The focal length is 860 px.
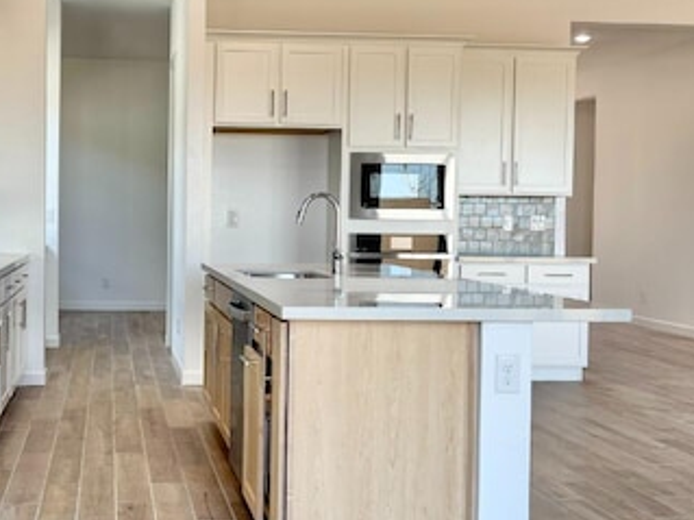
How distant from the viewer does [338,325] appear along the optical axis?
2698mm

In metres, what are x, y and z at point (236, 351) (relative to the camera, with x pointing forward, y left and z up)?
(3.49, 0.46, -0.37)

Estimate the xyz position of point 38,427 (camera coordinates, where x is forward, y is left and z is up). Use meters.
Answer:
(4.41, 1.64, -0.89)

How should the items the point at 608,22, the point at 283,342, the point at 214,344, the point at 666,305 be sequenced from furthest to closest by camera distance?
1. the point at 666,305
2. the point at 608,22
3. the point at 214,344
4. the point at 283,342

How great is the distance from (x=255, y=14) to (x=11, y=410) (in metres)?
3.25

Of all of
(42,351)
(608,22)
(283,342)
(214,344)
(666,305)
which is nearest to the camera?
(283,342)

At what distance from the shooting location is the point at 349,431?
2.72 metres

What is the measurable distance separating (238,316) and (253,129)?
280 cm

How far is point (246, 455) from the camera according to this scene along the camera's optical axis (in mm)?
3159

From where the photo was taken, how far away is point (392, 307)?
2692mm

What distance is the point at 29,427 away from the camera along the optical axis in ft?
14.4

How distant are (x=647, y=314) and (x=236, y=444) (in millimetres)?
6904

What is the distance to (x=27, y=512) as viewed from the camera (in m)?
3.19

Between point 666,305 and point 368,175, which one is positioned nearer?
point 368,175

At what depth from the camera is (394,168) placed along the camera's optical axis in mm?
5977

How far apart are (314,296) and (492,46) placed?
3901 mm

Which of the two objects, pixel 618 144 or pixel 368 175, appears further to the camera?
pixel 618 144

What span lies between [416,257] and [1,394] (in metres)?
2.99

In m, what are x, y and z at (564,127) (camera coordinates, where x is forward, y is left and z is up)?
(6.49, -1.55, 0.97)

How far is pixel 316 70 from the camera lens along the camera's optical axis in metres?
5.78

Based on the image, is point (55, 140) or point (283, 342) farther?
point (55, 140)

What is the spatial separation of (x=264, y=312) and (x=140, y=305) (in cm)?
698

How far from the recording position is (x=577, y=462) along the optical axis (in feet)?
14.3
